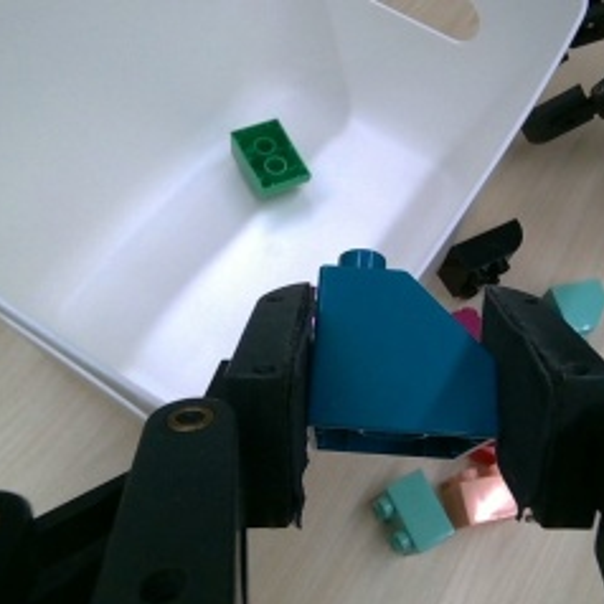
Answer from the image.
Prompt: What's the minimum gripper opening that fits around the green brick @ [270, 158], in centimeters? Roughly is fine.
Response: 4

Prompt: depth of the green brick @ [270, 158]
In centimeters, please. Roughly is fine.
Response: 33

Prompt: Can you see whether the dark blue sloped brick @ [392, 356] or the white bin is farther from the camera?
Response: white bin

